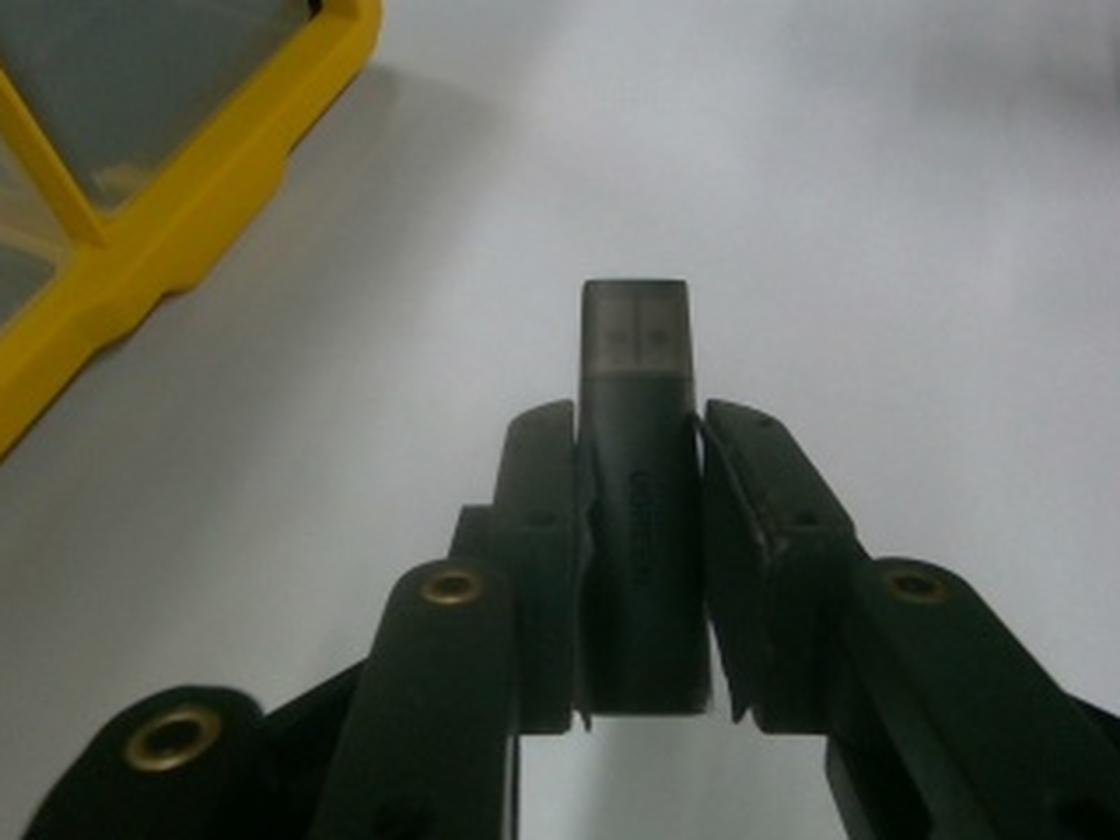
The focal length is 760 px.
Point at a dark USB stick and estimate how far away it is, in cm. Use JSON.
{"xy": [645, 649], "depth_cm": 8.4}
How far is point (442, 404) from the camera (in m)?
0.213
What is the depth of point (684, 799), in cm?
16.5
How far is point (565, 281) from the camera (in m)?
0.239
